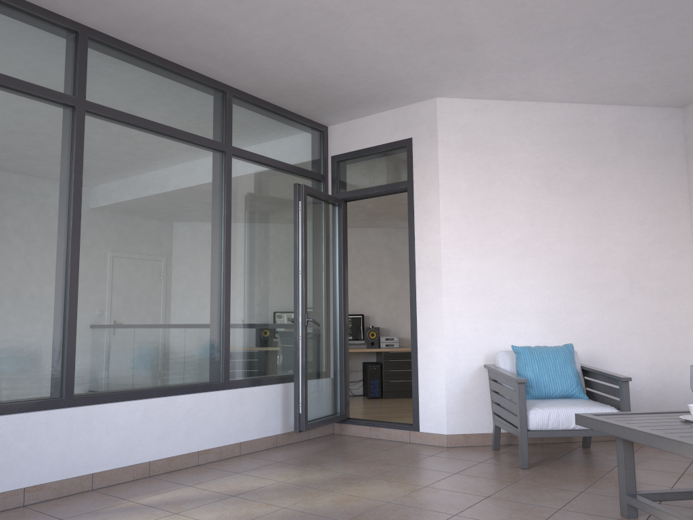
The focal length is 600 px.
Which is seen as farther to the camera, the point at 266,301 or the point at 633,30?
the point at 266,301

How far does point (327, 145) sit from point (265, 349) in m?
2.09

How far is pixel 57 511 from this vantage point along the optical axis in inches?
126

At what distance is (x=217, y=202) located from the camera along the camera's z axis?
4.66 metres

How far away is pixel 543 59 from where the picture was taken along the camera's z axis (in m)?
4.42

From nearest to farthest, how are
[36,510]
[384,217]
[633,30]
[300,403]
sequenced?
[36,510], [633,30], [300,403], [384,217]

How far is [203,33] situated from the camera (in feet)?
13.0

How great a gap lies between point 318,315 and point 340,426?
1.08m

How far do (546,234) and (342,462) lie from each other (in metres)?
2.54

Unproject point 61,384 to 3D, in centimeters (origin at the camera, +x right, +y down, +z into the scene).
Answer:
(-170, 74, 357)

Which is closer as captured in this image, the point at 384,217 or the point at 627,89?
the point at 627,89

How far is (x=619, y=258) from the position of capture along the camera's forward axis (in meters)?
5.18

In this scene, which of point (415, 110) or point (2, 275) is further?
point (415, 110)

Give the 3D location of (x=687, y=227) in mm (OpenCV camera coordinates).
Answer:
(3017, -284, 5304)

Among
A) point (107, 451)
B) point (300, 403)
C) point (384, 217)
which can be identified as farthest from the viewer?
point (384, 217)

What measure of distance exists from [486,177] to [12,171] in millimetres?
3529

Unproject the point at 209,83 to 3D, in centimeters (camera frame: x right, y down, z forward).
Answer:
(-106, -137, 465)

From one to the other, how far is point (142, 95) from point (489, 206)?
286cm

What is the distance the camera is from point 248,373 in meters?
4.78

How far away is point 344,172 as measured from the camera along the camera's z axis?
5.69 m

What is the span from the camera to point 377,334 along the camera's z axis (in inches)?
370

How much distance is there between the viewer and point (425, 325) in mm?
4998

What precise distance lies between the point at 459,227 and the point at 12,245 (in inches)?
129
